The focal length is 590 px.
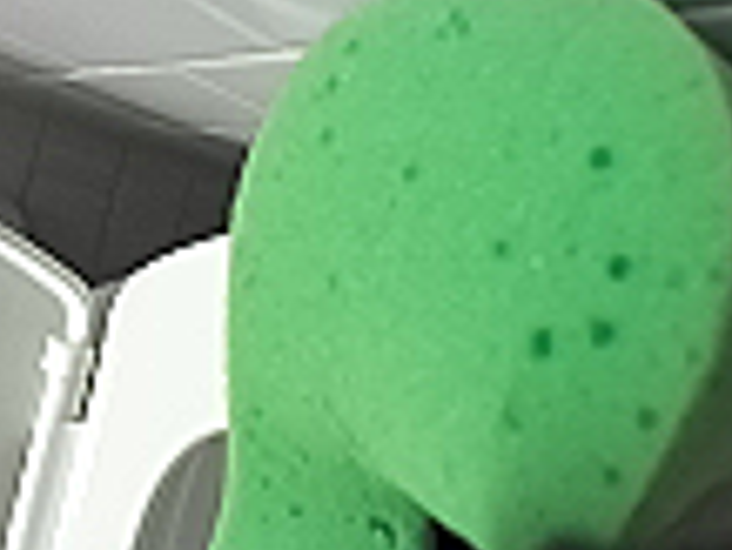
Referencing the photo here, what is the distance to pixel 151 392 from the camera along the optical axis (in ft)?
0.962

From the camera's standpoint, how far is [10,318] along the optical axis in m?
0.323

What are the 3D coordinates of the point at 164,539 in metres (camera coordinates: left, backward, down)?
(0.110, -0.323, 0.145)

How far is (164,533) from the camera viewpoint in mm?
319

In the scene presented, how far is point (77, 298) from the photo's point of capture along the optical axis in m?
0.331

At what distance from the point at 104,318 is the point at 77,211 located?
0.315 metres

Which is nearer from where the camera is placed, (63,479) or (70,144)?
(63,479)

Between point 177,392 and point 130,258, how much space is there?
1.319 feet

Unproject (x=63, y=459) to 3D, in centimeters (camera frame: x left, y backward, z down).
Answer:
(16.3, -32.2, 10.0)

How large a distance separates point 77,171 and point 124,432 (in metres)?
0.389

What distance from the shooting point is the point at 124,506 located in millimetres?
295

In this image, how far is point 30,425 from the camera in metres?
0.327

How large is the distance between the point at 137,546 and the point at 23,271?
0.158m

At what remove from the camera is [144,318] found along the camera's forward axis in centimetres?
30.5

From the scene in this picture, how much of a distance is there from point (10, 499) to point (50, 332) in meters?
0.092

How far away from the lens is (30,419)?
327 mm

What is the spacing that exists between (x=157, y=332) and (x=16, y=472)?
4.75 inches

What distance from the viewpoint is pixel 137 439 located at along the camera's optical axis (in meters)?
0.295

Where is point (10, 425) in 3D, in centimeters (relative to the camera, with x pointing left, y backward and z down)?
(19.4, -32.4, 8.2)
